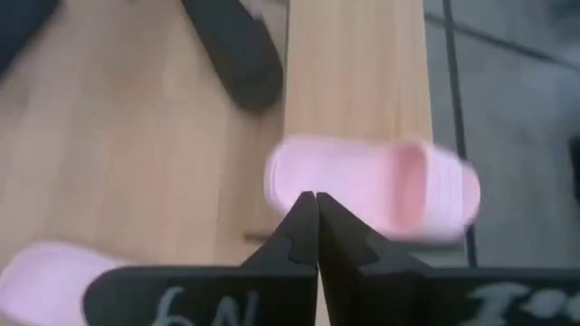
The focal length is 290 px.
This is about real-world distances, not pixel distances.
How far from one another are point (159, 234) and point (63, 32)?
290 millimetres

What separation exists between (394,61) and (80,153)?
402 mm

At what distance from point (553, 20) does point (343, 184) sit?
2737mm

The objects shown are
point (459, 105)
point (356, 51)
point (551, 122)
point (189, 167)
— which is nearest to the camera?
point (356, 51)

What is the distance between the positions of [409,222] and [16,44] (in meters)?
0.462

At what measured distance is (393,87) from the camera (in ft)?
1.150

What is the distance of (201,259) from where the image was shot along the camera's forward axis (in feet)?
1.249

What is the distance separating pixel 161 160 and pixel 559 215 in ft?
7.211

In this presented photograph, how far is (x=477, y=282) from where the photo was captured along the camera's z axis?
3.5 cm

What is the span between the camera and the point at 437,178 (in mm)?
271

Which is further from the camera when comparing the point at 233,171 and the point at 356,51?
the point at 233,171

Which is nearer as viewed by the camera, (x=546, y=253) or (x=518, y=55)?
(x=546, y=253)

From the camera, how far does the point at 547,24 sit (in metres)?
2.025

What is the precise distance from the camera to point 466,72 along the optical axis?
64.91 inches

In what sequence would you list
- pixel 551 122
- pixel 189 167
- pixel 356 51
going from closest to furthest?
1. pixel 356 51
2. pixel 189 167
3. pixel 551 122

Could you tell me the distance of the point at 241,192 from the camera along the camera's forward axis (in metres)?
0.413

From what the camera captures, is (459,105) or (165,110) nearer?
(165,110)

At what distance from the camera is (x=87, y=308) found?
0.037m

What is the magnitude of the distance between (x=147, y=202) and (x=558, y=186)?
7.375ft

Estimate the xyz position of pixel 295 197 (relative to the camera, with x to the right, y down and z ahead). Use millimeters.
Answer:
(6, 31, 256)

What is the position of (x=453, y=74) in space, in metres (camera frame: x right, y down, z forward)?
(0.905, -0.483, 1.611)

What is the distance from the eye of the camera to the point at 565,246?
1.658 meters

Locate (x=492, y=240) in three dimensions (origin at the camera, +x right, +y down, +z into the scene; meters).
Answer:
(1.029, 0.395, 1.476)
